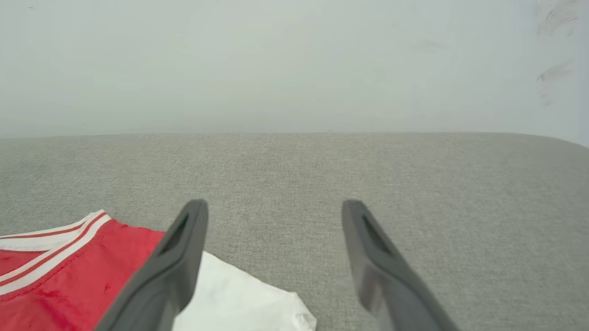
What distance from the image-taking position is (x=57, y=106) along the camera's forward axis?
64.9 centimetres

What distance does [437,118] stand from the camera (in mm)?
615

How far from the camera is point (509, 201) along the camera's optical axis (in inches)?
12.72

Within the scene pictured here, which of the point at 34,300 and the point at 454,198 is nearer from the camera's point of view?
the point at 34,300

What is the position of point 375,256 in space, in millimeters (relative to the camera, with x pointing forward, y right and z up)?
(84, 20, -22)

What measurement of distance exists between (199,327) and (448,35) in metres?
0.540

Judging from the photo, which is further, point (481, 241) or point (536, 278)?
point (481, 241)

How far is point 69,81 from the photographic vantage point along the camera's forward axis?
0.618 metres

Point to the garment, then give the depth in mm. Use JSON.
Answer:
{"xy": [2, 304], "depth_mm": 216}

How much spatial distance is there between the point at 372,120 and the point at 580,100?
0.335 metres

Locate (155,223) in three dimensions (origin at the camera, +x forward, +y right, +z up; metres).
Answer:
(0.298, -0.127, -0.052)

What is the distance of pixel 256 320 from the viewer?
211 millimetres

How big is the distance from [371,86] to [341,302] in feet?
1.438

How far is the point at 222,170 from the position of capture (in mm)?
371

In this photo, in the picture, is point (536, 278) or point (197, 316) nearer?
point (197, 316)

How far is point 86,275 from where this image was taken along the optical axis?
24.0cm

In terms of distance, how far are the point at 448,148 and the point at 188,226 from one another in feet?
1.276

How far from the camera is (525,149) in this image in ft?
1.358
